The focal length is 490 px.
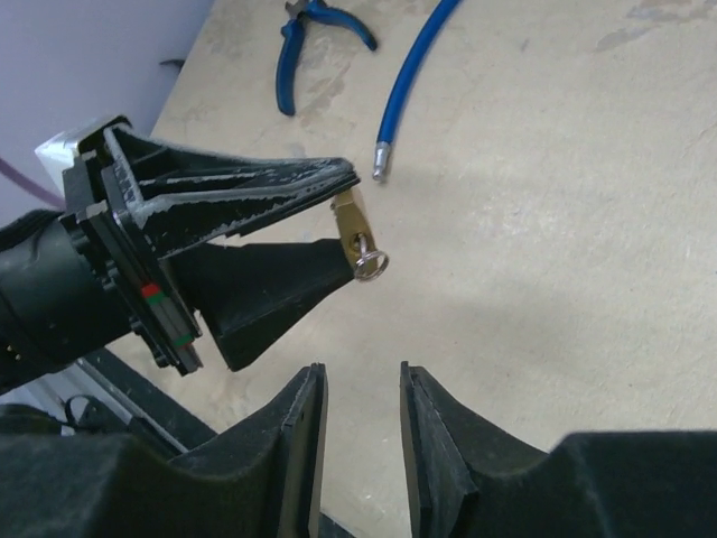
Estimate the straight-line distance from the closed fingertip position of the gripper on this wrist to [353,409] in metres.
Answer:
0.209

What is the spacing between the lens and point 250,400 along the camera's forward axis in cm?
40.0

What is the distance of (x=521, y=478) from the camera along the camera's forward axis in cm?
4.3

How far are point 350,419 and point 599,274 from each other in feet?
0.625

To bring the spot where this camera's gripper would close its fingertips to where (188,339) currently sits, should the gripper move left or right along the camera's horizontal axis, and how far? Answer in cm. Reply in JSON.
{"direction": "left", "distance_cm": 6.7}

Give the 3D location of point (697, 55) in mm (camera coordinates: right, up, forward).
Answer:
(206, 130, 288)

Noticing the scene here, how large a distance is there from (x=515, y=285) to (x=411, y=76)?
0.207 meters

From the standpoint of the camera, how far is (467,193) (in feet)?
1.139

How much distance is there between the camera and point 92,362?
0.545 metres

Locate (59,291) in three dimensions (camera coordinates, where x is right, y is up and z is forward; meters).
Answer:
(-0.111, -0.009, 0.182)

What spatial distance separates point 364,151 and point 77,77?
1.345ft

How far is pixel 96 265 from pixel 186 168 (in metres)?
0.063

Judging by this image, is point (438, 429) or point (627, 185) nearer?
point (438, 429)

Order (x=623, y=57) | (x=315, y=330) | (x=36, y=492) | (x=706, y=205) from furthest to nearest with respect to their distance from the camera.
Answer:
(x=315, y=330)
(x=623, y=57)
(x=706, y=205)
(x=36, y=492)

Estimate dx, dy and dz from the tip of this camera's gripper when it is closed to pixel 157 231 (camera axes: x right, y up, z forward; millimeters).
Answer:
(-68, 40, 14)

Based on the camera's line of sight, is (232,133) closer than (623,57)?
No

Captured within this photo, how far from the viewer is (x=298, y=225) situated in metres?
0.433

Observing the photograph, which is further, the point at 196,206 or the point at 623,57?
the point at 623,57

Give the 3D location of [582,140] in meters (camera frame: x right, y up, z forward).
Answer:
(0.146, 0.084, 0.312)

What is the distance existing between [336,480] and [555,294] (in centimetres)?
19.2

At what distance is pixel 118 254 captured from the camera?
0.166 meters

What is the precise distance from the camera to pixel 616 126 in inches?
11.93

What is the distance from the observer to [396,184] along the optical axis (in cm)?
38.6

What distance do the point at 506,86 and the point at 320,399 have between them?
317 millimetres

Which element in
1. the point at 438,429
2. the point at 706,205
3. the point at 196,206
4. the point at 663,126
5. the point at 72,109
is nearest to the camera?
the point at 438,429

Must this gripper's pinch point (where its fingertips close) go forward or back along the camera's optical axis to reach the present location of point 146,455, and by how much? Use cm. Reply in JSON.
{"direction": "back", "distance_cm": 11.3}

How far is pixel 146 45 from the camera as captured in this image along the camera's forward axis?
2.115ft
